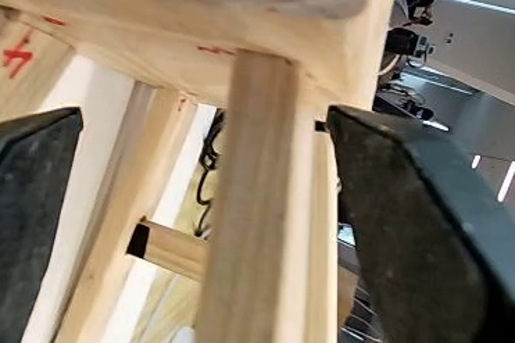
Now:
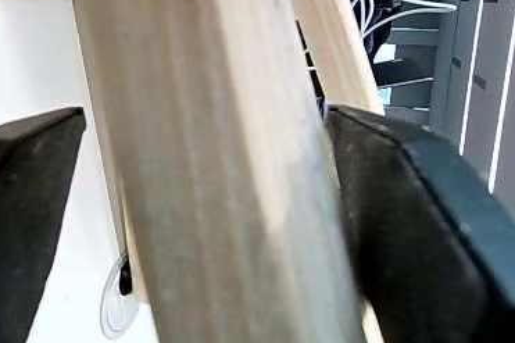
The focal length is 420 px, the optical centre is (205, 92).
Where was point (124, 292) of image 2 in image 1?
hidden
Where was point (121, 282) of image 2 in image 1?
hidden
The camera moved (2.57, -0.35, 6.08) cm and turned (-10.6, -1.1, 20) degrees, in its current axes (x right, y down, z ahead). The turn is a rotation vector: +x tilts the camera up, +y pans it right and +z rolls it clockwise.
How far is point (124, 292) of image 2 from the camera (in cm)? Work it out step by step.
Match in image 1: hidden, so can't triangulate
Depth ≈ 27.7 cm
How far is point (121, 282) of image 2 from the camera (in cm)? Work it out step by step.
Match in image 1: hidden, so can't triangulate
Depth ≈ 27.4 cm
